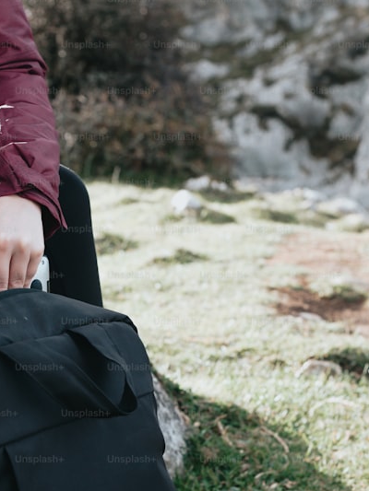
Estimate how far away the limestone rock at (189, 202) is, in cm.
606.6
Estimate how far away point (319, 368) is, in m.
2.955
